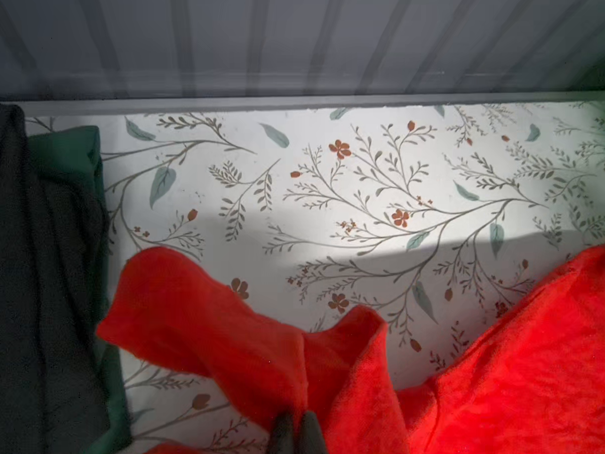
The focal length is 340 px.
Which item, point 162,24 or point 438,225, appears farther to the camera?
point 438,225

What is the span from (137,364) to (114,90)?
0.212m

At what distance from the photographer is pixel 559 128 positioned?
372mm

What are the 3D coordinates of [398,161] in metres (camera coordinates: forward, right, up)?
(0.307, 0.086, 0.054)

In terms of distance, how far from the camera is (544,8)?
1.016 feet

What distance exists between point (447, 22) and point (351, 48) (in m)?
0.084

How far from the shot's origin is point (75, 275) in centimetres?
17.1

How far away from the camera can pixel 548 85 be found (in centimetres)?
41.4

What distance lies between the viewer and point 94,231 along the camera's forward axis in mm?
185

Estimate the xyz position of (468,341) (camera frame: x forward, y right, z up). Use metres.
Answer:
(0.259, 0.128, -0.082)

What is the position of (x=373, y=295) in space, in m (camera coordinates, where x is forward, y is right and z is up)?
(0.255, 0.054, -0.049)

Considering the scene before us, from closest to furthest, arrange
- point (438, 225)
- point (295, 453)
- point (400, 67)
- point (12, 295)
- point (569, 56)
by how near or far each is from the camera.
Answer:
point (295, 453) < point (12, 295) < point (438, 225) < point (400, 67) < point (569, 56)

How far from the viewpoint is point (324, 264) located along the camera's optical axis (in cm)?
25.5

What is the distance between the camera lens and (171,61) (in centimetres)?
27.4

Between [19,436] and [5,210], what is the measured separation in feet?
0.336

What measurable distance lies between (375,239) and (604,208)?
252 millimetres

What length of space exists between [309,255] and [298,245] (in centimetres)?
1.1

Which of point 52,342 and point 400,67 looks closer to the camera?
point 52,342

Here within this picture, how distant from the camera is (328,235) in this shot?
26.5cm

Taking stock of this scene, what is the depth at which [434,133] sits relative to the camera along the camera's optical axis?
33.0 centimetres

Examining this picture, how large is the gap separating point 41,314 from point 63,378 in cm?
3.1

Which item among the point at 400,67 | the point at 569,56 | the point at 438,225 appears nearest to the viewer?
the point at 438,225

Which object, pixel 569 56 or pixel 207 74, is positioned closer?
pixel 207 74
